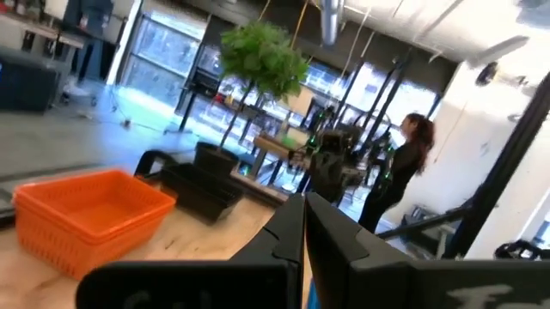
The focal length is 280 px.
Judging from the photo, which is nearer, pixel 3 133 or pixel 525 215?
pixel 3 133

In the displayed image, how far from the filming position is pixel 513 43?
329.1 centimetres

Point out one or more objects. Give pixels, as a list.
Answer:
- black baskets (202, 185)

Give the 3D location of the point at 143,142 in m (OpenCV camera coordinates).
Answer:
(-1.703, -0.198, 3.533)

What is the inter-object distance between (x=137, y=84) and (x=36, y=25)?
6.795 feet

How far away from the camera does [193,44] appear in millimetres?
4652

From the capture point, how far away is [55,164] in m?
2.170

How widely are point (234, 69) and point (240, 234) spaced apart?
0.368 meters

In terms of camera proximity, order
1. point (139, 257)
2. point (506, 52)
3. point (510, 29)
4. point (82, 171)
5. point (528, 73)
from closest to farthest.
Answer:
point (139, 257) → point (82, 171) → point (510, 29) → point (506, 52) → point (528, 73)

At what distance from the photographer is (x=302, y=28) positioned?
14.863 ft

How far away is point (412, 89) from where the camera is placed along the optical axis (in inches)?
175.29

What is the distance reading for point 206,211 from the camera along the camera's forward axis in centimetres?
55.5

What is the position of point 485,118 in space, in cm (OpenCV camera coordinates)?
(315.1, -58.9, 418.6)

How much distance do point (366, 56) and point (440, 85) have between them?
4.099 feet

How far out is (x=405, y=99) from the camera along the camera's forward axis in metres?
4.485

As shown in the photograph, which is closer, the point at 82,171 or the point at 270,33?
the point at 270,33

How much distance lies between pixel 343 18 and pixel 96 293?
502.3 centimetres

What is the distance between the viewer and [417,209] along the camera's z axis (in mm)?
4490
